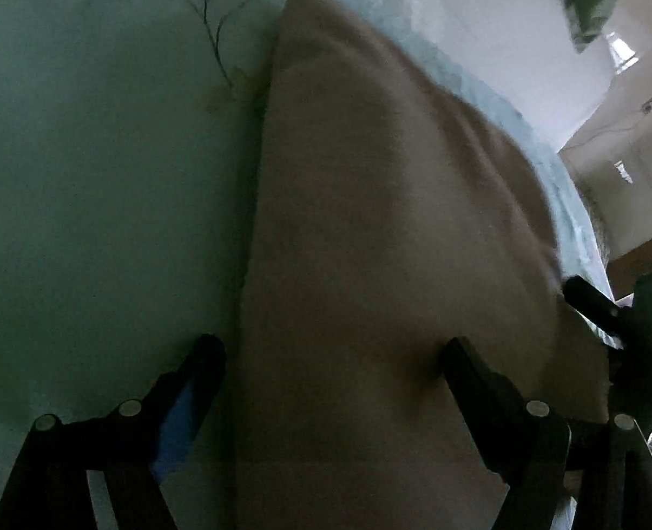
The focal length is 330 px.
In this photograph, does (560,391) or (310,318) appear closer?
(310,318)

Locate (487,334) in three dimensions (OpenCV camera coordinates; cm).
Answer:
(7.1, 3.2, 13.4)

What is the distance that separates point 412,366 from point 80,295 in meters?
0.116

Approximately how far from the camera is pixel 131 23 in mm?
120

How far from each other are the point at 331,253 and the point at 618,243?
1995 mm

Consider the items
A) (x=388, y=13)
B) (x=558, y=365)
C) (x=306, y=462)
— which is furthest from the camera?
(x=388, y=13)

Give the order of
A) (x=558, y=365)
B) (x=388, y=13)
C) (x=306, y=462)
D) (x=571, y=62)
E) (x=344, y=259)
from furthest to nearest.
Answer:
1. (x=571, y=62)
2. (x=388, y=13)
3. (x=558, y=365)
4. (x=344, y=259)
5. (x=306, y=462)

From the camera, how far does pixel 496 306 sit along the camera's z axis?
14.4 centimetres

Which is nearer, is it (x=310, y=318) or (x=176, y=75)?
(x=310, y=318)

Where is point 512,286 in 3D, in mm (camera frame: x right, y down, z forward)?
(98, 12, 157)

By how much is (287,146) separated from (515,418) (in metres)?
0.124

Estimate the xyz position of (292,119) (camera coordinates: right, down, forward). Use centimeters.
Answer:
(-1.5, -6.3, 13.5)

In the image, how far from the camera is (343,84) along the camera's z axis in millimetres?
142

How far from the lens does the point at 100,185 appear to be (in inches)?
4.09

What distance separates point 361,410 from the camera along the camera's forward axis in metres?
0.093

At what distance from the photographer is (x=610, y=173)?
1.144 m

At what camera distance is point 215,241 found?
128mm

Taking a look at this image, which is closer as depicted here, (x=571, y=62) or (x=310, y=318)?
(x=310, y=318)

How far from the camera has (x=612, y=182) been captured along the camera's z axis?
3.824 feet

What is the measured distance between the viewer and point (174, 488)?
0.285 feet

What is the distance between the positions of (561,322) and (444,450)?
125 mm

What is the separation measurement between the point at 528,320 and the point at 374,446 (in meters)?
0.115

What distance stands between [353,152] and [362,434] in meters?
0.104
